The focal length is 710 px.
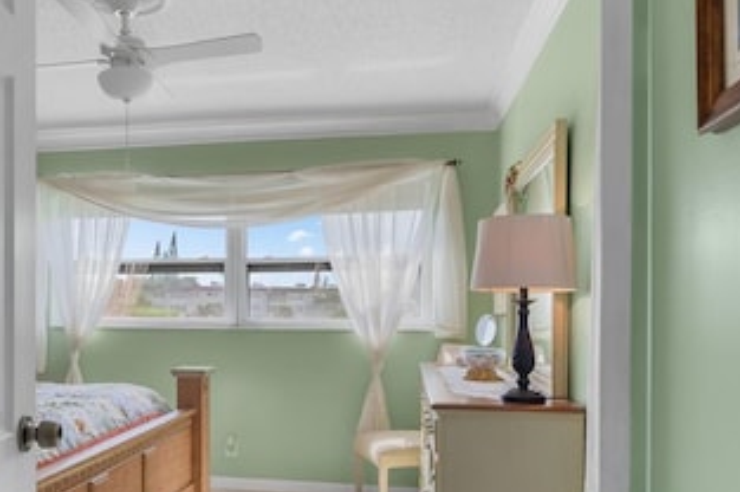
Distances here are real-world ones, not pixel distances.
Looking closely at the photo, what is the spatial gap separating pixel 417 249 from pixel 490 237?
2.24m

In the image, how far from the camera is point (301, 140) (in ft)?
15.6

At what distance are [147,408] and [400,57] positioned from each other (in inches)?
84.8

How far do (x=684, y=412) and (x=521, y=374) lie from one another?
5.01 ft

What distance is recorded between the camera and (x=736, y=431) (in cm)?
81

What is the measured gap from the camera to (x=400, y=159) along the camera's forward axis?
4.67m

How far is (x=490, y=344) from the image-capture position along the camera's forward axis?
13.4ft

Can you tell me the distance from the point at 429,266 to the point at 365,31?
5.86 ft

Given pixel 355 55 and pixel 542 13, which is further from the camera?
pixel 355 55

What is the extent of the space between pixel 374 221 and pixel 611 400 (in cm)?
371

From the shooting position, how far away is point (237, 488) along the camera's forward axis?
181 inches

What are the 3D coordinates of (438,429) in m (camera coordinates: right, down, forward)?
(0.21, 0.58, 2.24)

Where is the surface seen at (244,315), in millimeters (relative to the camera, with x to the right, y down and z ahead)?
(-880, 487, 4828)

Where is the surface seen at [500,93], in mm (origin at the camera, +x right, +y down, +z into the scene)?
(693, -834, 4214)

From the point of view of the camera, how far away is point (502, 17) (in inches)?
126

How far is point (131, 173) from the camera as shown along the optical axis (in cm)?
476

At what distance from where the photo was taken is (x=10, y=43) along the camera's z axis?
1.23 meters

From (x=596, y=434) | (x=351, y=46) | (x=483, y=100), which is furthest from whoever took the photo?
(x=483, y=100)

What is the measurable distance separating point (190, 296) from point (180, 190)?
2.48 feet

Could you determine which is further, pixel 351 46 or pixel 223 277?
pixel 223 277

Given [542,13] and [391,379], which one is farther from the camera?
[391,379]

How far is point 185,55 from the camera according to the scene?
2.79 metres

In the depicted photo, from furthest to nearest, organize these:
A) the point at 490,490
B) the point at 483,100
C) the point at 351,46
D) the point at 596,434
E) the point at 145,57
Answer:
the point at 483,100
the point at 351,46
the point at 145,57
the point at 490,490
the point at 596,434
